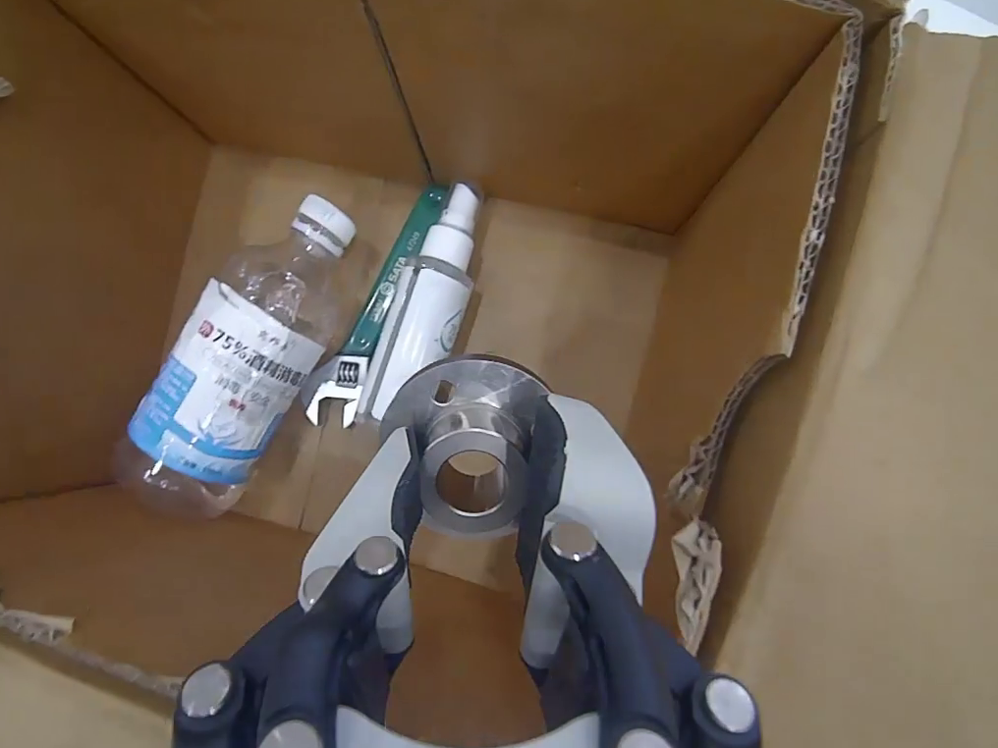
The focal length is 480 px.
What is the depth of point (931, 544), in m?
0.102
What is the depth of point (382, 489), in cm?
10.5
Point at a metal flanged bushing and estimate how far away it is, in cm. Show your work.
Position in the image: (468, 412)
Endpoints: (439, 529), (476, 356)
Apparent size = sqrt((476 - 439)^2 + (529 - 356)^2) = 177 px
Actual size ≈ 5.1 cm
Distance = focal length * actual size / apparent size = 480 * 5.1 / 177 = 13.8 cm
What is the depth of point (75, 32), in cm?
18.1
